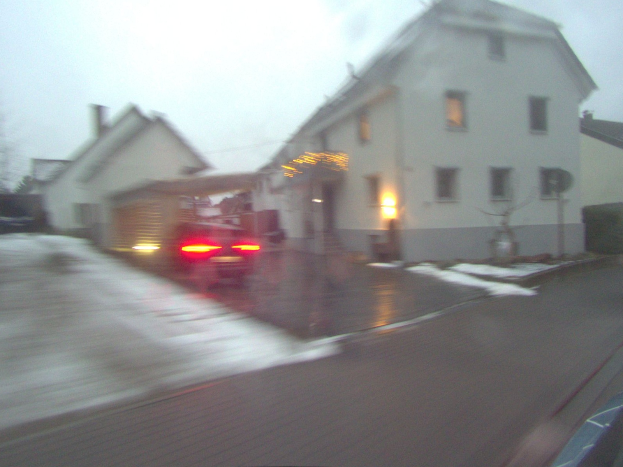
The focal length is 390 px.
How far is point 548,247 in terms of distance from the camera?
15499mm

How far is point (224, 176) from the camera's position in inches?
390

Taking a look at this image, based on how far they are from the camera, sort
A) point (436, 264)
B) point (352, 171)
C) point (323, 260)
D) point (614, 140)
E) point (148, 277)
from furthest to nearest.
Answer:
point (614, 140), point (352, 171), point (323, 260), point (436, 264), point (148, 277)

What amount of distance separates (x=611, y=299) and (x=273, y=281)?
7.40 metres

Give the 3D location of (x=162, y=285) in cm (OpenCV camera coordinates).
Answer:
(-295, 98, 748)

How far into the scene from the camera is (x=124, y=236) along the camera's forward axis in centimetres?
1134

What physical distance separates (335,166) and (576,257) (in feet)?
30.4

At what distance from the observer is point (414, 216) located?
44.0 feet

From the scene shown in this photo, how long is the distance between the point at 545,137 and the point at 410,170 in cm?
618

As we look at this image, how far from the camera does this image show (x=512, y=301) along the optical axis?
8.17 m

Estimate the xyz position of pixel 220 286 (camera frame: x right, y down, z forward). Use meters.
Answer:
(-2.22, 1.25, 9.36)

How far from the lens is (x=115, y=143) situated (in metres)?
12.5

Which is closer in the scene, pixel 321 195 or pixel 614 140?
pixel 321 195

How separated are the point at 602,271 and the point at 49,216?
25.3 m

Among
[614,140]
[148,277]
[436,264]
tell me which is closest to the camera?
[148,277]

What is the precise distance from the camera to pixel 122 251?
10.5 meters

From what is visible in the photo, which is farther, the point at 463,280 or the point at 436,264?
the point at 436,264

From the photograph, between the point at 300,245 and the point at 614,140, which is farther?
the point at 614,140

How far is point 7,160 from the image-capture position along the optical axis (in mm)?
28027

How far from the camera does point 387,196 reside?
14.3 m

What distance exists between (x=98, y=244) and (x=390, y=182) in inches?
411

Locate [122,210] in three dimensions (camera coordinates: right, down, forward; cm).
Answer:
(-569, -67, 1129)

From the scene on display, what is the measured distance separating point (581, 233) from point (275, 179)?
48.4 feet
